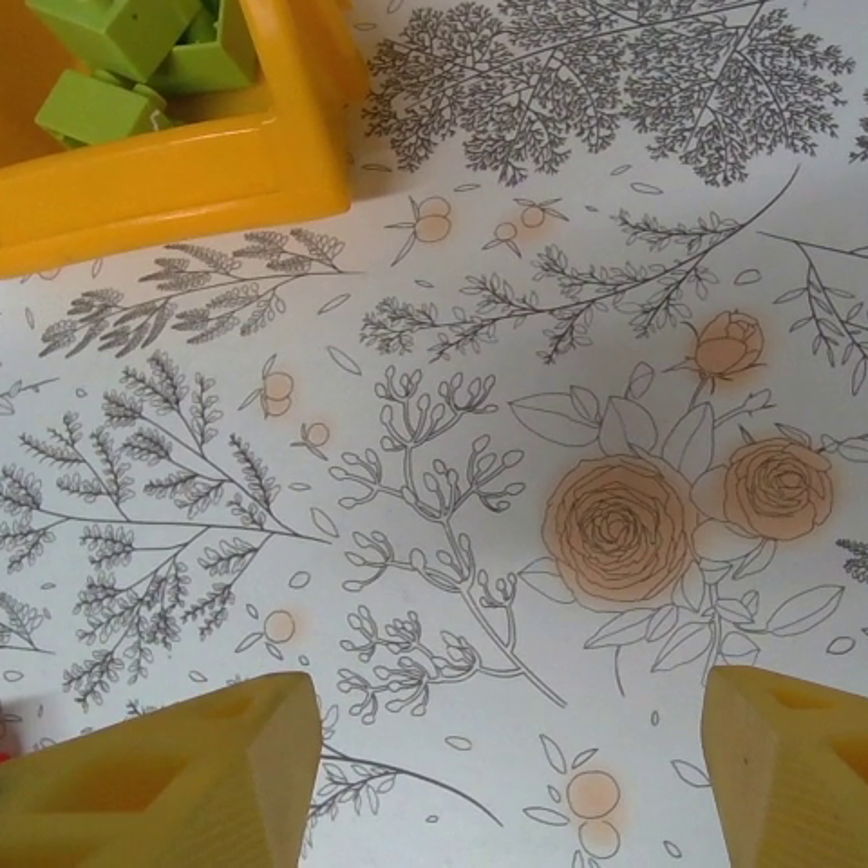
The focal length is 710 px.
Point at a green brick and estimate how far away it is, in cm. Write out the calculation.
Position in the image: (89, 109)
Opposite edges: (37, 114), (158, 95)
Apparent span = √((158 − 37)² + (114 − 95)²) = 122 px
True span ≈ 3.6 cm
Depth = focal length × true span / apparent span = 710 × 3.6 / 122 = 21.0 cm
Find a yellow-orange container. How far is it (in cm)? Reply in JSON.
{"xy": [13, 203], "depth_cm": 19.0}
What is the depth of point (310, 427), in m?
0.21
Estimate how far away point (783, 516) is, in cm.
17.7
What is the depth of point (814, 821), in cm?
6.3
